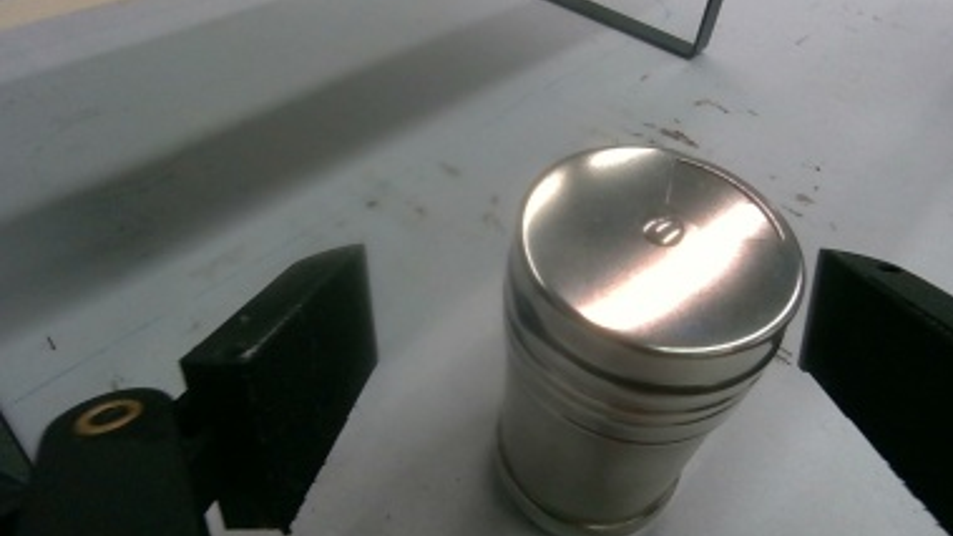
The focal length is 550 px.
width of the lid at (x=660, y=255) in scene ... 3.8 cm
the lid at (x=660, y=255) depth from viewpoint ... 7.2 cm
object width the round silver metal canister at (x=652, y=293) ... 3.4 cm
